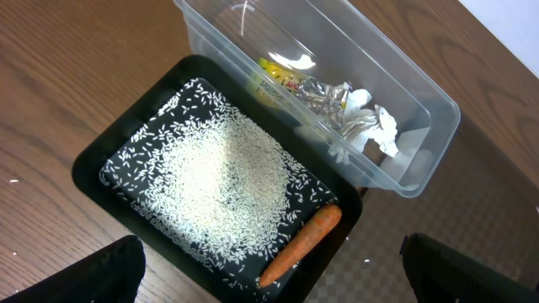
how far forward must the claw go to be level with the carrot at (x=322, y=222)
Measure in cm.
~18.1 centimetres.
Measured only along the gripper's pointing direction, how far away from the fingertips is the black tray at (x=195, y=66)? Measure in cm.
~26.1 centimetres.
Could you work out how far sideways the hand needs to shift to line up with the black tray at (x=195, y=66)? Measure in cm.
Left: 8.9 centimetres.
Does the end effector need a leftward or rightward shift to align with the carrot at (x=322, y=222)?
Right.
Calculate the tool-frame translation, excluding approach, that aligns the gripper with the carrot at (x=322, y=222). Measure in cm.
Right: 6.1 centimetres, down: 14.4 centimetres.
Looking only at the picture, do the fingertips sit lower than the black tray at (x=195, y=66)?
Yes.
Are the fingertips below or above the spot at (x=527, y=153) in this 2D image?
Below.
